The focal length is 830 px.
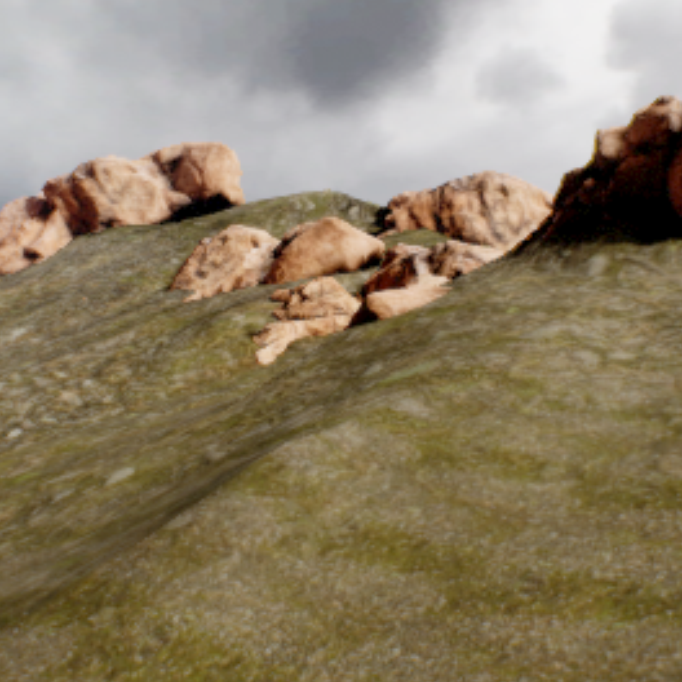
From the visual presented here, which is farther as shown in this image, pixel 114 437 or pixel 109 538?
pixel 114 437

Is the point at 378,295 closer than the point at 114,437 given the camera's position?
Yes

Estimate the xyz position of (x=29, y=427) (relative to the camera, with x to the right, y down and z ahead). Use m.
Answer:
(-15.32, 4.09, 41.73)

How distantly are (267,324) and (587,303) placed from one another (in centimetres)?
2853

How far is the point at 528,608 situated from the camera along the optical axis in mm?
9153

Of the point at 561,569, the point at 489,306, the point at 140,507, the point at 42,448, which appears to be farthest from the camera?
the point at 42,448

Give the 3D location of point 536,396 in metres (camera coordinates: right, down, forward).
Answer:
(3.88, 1.04, 16.51)

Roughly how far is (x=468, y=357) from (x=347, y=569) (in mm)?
9425

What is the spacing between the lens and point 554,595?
933 cm

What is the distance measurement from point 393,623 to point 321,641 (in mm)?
817

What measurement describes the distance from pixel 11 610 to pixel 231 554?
3.40 meters

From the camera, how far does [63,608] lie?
11.1 m

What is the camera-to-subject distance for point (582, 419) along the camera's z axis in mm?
15147

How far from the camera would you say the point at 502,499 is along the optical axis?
40.5ft

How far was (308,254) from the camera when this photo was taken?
64187 millimetres

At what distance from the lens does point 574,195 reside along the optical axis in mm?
32758

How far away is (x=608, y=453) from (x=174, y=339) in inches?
1606

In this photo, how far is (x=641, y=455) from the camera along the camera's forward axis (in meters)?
13.3

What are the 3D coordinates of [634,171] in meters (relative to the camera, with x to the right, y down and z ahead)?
(10.69, -6.22, 29.42)

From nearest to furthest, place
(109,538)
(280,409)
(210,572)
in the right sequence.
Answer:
1. (210,572)
2. (109,538)
3. (280,409)

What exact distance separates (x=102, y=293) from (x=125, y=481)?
196 ft

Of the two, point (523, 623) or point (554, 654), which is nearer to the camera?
point (554, 654)

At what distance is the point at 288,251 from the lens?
6538 centimetres
